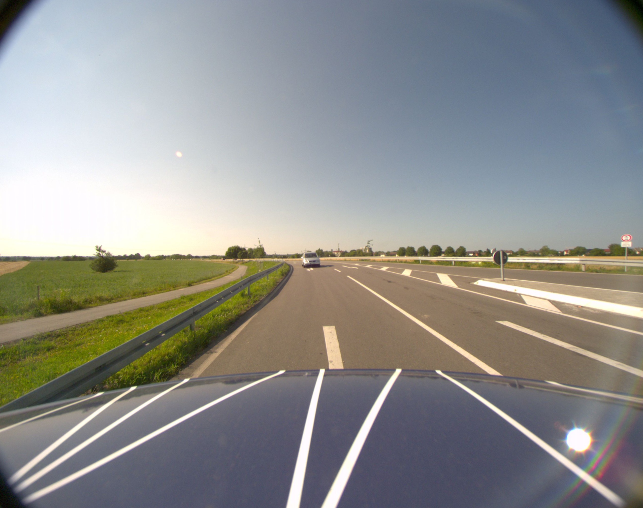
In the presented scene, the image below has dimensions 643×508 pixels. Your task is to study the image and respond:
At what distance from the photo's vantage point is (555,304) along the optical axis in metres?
6.24

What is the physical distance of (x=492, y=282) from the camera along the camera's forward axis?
9.49m

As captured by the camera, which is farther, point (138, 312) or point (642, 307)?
point (138, 312)

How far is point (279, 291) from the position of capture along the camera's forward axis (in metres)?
10.2

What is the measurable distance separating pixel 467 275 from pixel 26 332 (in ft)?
63.0

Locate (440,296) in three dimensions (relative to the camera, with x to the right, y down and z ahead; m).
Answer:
(4.21, 1.42, 8.07)

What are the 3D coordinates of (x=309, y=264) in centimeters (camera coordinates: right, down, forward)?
(-135, 76, 2276)

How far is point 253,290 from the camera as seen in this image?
9.66m

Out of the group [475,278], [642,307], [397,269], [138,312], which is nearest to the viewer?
[642,307]

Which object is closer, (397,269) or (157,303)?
(157,303)

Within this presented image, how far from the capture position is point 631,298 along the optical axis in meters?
6.09

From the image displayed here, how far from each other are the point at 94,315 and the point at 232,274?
110 ft

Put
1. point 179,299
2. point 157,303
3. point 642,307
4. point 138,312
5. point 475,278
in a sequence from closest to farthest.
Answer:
point 642,307
point 138,312
point 475,278
point 157,303
point 179,299

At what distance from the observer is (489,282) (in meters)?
9.60

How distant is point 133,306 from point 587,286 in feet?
67.4

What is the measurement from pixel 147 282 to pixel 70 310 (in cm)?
1443

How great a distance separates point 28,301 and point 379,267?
23.6 metres

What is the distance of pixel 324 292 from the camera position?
959 centimetres

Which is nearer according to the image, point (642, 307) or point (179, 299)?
point (642, 307)

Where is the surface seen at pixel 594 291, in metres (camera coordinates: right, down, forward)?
(9.34, 1.21, 7.77)

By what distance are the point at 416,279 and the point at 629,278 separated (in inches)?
349

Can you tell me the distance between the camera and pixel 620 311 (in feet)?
16.7

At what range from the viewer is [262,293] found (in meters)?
9.55
